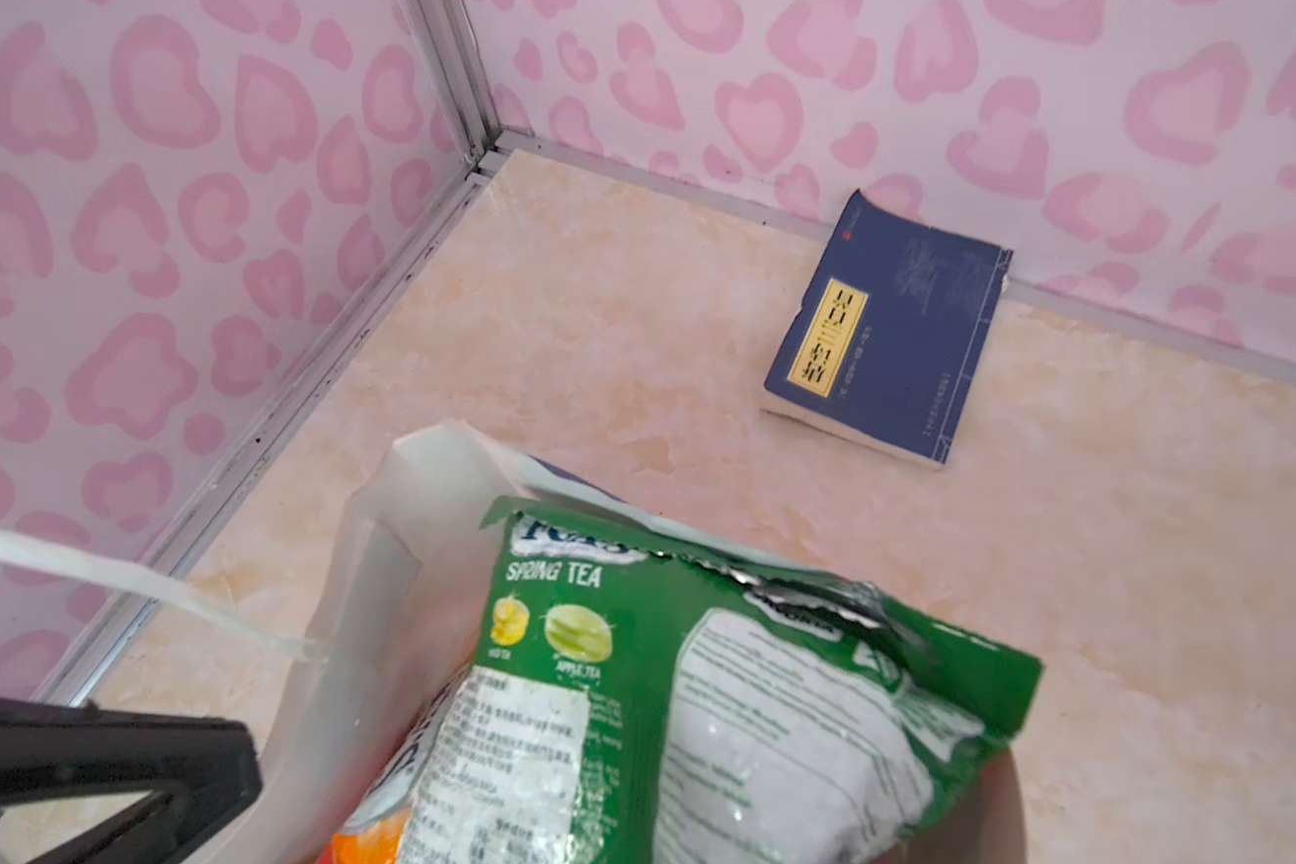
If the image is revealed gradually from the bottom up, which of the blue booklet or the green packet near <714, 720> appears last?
The blue booklet.
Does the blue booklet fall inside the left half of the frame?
No.
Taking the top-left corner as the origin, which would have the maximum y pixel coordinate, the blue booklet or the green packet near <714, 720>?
The green packet.
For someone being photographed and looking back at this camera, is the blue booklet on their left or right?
Left.
